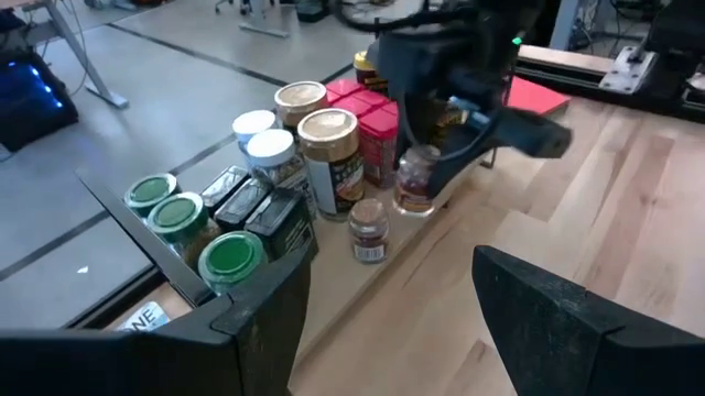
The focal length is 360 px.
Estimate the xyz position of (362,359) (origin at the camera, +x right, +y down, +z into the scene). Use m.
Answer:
(0.007, 0.148, 0.333)

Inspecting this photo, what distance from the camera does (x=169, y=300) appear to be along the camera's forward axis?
0.40 m

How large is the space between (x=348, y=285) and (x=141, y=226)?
0.604ft

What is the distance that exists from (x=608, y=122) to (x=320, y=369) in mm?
567

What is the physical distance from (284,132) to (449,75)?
0.17 meters

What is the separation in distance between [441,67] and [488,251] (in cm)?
16.6

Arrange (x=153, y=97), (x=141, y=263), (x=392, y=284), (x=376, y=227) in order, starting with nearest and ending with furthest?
(x=376, y=227) → (x=392, y=284) → (x=141, y=263) → (x=153, y=97)

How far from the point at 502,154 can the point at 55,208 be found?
7.475ft

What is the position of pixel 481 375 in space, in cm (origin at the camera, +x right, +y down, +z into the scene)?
(11.2, 15.4, 31.3)

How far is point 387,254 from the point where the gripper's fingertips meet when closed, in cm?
25.2

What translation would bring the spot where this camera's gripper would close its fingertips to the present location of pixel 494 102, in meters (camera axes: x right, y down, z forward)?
(0.084, -0.085, 0.130)

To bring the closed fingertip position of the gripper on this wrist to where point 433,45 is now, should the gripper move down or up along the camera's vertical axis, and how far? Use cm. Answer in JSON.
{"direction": "up", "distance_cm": 11.6}

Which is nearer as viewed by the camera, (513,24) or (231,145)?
(513,24)

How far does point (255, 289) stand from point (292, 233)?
0.796 feet

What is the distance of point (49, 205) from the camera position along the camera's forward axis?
1911mm

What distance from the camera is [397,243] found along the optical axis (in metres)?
0.37

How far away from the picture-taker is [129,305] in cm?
39.8

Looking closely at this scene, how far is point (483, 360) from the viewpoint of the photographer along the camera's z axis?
1.056ft

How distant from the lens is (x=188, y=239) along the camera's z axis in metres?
0.28

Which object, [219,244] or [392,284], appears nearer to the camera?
[219,244]

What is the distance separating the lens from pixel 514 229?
426 mm

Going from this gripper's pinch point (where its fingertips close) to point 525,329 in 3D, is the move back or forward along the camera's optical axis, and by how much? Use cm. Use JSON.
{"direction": "back", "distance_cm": 3.2}

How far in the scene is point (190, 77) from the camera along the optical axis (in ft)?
9.78

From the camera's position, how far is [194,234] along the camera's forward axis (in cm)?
27.8

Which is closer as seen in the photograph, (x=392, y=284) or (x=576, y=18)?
(x=392, y=284)

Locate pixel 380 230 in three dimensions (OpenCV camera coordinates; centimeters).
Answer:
(2.3, 2.7, 32.4)

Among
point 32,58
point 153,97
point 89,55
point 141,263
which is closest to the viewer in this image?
point 141,263
